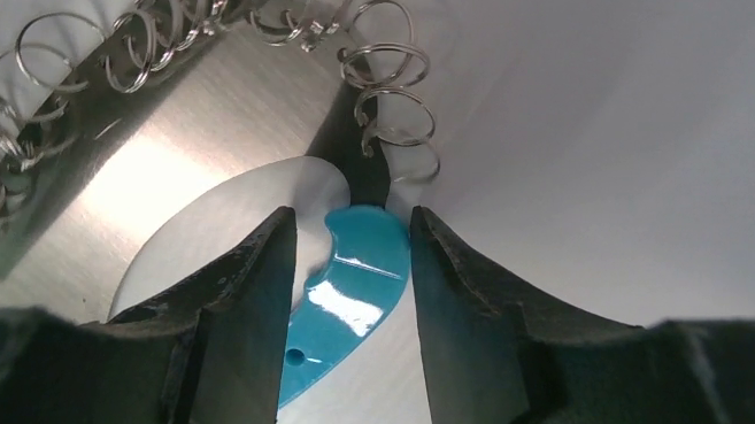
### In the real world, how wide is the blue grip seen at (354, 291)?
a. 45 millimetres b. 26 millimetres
b

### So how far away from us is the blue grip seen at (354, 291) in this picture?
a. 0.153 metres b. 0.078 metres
a

